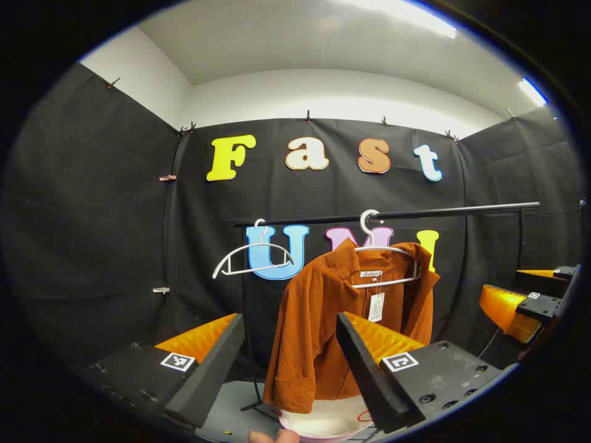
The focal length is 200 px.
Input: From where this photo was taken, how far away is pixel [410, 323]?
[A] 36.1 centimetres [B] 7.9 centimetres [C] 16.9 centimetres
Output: A
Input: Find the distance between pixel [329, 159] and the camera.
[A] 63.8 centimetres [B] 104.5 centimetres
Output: B
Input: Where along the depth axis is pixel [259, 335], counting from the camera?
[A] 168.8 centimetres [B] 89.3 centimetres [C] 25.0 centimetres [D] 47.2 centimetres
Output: B
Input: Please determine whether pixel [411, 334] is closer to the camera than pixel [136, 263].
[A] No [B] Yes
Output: B
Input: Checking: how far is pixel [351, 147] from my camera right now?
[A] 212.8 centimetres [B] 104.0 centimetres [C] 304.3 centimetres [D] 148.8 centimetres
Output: B
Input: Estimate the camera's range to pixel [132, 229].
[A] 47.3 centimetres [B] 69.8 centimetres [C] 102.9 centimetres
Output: B
